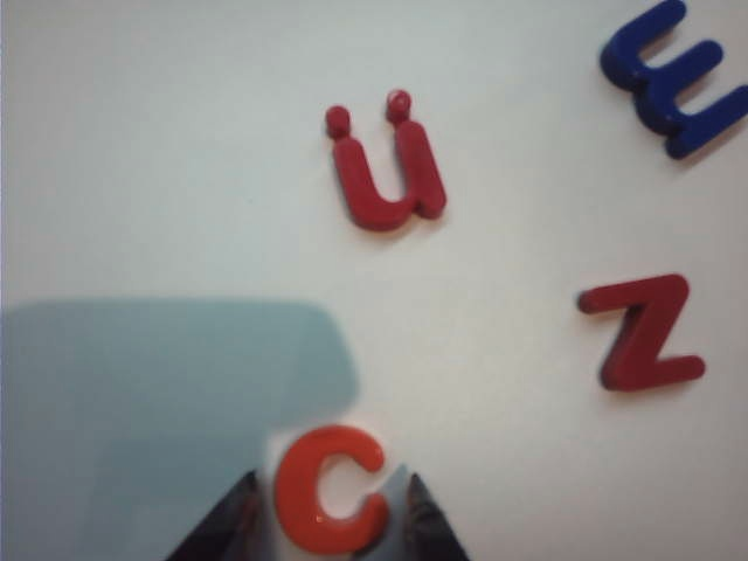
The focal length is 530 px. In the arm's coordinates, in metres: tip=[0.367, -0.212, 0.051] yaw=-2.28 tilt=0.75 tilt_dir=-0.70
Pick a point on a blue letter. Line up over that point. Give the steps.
Blue letter: at (677, 83)
Where the gripper would land: (338, 484)
Gap right in the image ≈ 0.073 m
Gap up in the image ≈ 0.088 m
Image right, in the arm's axes = (cos(yaw), sin(yaw)) = (cos(-2.28), sin(-2.28)) = (-0.651, -0.759)
Image up, in the arm's axes = (-sin(yaw), cos(yaw)) = (0.759, -0.651)
Move = gap right × image right + gap up × image up = 0.073 × (-0.651, -0.759) + 0.088 × (0.759, -0.651) = (0.019, -0.113) m
Goal = tip + move = (0.367, -0.212) + (0.019, -0.113) = (0.386, -0.325) m
Distance to move = √(0.019² + (-0.113)²) = 0.115 m
Lined up to begin with (within 0.02 m)? 0.115 ≥ 0.02, so no
